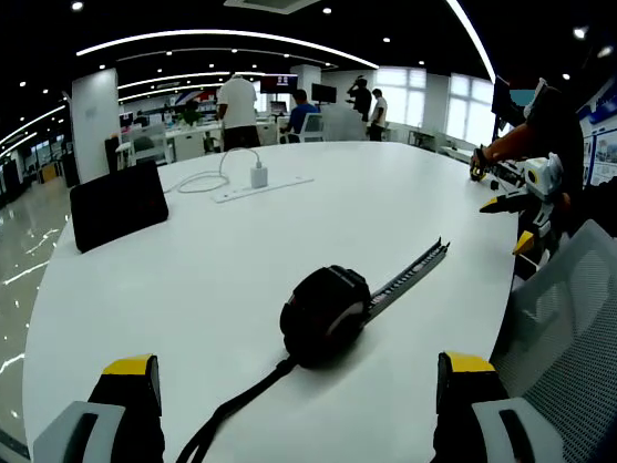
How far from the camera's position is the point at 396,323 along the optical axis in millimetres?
248

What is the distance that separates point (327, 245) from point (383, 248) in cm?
9.7

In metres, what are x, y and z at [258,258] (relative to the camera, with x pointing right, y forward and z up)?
(-0.075, 0.348, -0.040)

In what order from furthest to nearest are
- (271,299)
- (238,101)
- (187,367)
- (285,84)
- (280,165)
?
(285,84), (238,101), (280,165), (271,299), (187,367)

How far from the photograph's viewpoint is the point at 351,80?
5.959m

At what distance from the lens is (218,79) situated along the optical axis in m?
5.269

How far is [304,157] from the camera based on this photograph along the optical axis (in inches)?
38.71

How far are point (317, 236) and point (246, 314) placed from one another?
201mm

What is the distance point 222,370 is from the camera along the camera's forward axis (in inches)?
7.38

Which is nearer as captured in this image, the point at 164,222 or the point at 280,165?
the point at 164,222

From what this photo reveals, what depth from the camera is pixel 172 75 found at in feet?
14.443

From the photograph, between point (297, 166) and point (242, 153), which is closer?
point (297, 166)

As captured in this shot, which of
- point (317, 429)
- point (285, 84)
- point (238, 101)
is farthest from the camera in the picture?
point (285, 84)

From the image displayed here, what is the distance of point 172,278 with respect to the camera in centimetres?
29.4

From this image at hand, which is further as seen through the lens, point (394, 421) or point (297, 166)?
point (297, 166)

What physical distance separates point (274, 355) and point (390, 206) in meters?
0.457

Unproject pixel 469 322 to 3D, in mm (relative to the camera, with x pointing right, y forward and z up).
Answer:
(211, 241, -117)

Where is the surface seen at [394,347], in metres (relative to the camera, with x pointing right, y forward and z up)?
(0.093, 0.220, -0.123)

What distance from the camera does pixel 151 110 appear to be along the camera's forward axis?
4473mm

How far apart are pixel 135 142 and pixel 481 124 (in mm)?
6452

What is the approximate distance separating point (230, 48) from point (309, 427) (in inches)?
227.43

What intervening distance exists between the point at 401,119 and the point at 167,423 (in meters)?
6.741

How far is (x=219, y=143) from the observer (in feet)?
10.562
